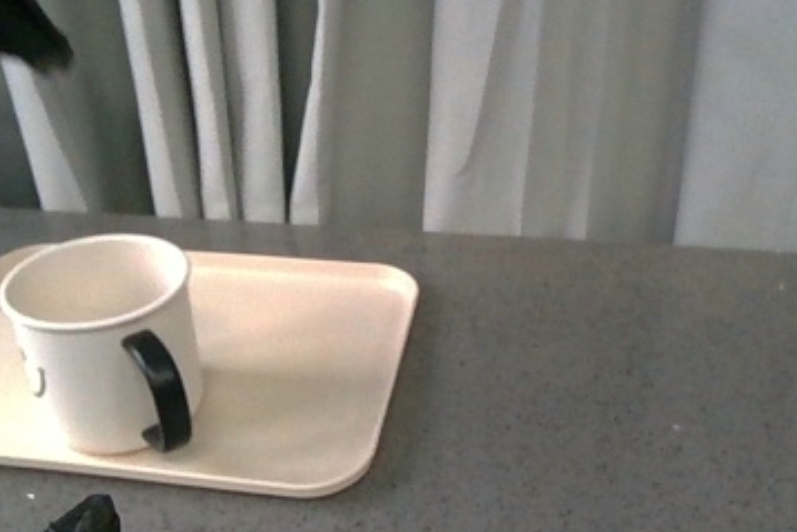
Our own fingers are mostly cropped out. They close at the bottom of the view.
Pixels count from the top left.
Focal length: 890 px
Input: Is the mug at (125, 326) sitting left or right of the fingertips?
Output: left
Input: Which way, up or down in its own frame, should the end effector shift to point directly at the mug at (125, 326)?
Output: down
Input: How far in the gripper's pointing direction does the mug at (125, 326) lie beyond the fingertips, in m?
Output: 0.292
